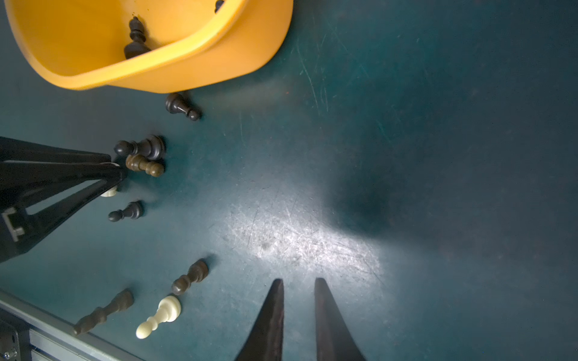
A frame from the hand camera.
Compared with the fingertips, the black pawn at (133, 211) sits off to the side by 15.1 centimetres to the left.
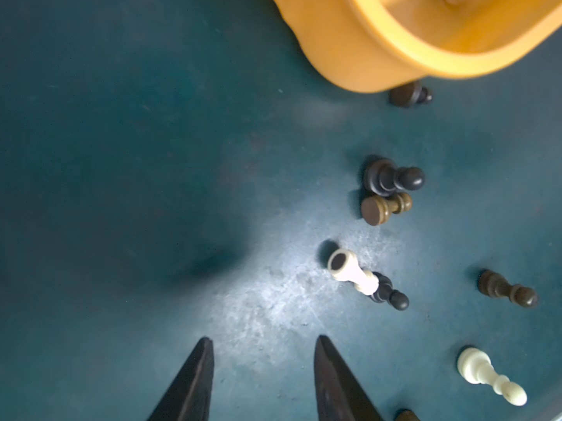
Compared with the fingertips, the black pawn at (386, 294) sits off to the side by 7.0 centimetres to the right.
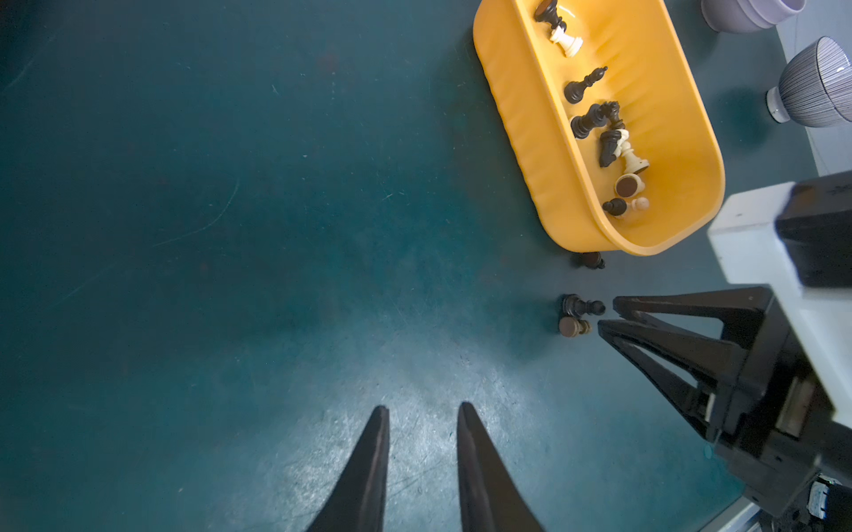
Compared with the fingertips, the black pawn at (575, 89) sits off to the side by 14.3 centimetres to the right.
